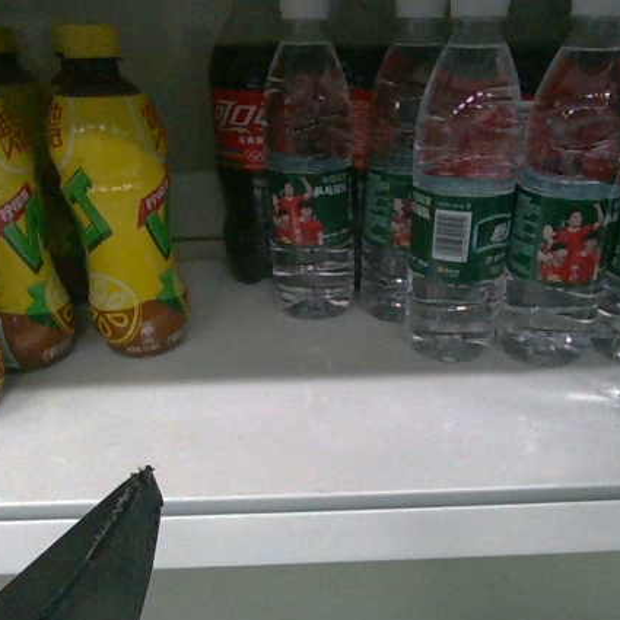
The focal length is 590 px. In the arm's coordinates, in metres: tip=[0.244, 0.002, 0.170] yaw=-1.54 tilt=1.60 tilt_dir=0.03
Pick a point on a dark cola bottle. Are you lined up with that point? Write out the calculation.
Dark cola bottle: at (237, 145)
Spot straight below the gripper: below the picture
Error right in the picture ≈ -0.087 m
Error up in the picture ≈ 0.399 m
Picture right, in the arm's axes = (cos(yaw), sin(yaw)) = (cos(-1.54), sin(-1.54)) = (0.031, -1.000)
Picture up, in the arm's axes = (-sin(yaw), cos(yaw)) = (1.000, 0.031)
Move = error right * picture right + error up * picture up = -0.087 * (0.031, -1.000) + 0.399 * (1.000, 0.031) = (0.396, 0.099) m
Target = tip + move = (0.244, 0.002) + (0.396, 0.099) = (0.640, 0.101) m
Distance to move = sqrt(0.396^2 + 0.099^2) = 0.408 m
Lined up (within 0.02 m)? 0.408 >= 0.02, so no
